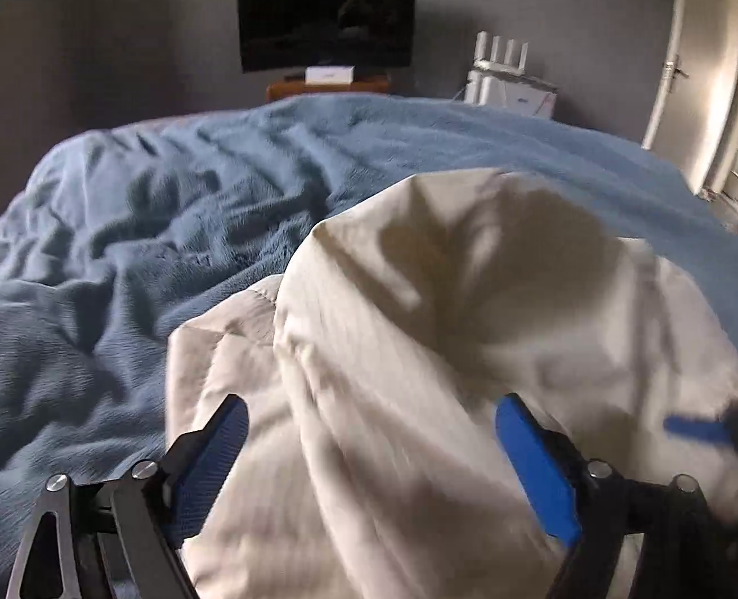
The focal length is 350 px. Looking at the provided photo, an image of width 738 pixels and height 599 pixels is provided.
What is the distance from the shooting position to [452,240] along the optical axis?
0.179 metres

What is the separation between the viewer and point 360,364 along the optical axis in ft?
0.449

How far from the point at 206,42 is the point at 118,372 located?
65.16 inches

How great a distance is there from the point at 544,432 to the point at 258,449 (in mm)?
129

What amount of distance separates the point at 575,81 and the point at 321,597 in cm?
204.2

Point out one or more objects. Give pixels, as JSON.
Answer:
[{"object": "quilt", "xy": [459, 390]}]

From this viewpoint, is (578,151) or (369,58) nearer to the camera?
(578,151)

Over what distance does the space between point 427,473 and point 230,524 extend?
92 mm

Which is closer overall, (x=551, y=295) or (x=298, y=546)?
(x=298, y=546)

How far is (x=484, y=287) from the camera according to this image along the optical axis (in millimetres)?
188

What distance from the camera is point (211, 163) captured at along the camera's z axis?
43.2 centimetres

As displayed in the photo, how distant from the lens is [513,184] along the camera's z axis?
187mm

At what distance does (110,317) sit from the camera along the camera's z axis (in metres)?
0.256

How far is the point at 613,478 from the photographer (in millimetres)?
59

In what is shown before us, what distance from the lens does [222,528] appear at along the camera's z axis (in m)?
0.121

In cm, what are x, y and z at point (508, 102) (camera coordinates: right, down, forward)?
(61.8, -89.1, 128.3)

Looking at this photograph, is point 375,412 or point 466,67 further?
point 466,67

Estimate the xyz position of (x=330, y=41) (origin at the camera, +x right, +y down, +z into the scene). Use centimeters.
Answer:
(-16.5, -108.6, 115.8)
